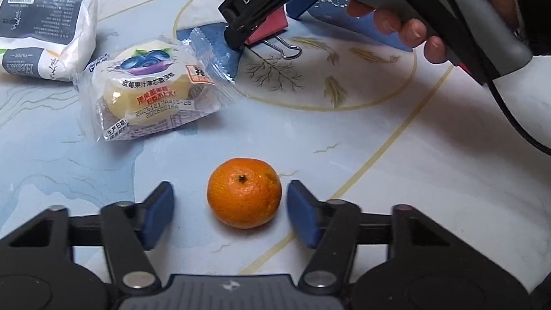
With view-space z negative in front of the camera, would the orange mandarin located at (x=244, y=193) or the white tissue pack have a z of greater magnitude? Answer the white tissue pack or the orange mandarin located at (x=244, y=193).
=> the white tissue pack
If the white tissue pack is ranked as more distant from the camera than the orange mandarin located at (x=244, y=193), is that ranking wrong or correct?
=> correct
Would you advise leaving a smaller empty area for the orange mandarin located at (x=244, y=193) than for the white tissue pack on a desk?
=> yes
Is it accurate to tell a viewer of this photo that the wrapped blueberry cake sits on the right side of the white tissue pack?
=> yes
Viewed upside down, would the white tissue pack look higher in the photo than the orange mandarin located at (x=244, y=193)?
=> no
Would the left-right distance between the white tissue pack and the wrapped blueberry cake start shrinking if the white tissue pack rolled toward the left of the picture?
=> no
